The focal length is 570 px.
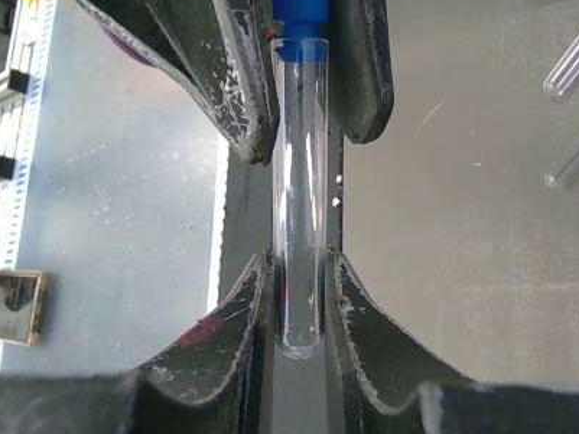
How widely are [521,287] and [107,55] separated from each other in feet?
1.723

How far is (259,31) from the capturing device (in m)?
0.107

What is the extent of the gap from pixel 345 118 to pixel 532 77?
0.250m

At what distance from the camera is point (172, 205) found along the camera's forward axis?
0.519 meters

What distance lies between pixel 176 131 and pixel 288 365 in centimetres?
25.0

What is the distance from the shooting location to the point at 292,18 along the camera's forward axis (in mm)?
119

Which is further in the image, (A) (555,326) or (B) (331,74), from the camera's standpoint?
(A) (555,326)

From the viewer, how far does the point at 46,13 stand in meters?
0.769

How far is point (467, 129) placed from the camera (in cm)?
35.3

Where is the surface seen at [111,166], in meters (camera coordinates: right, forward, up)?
(-0.184, 0.595, 0.053)

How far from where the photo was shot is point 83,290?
0.585 m

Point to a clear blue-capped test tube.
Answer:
[302, 170]

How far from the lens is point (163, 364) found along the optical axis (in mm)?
80

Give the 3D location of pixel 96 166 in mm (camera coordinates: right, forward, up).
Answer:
(-207, 614, 55)

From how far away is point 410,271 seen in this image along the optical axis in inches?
14.23

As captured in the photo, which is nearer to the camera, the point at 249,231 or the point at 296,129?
the point at 296,129

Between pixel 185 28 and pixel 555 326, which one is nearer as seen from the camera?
pixel 185 28

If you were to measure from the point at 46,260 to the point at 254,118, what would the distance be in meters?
0.597
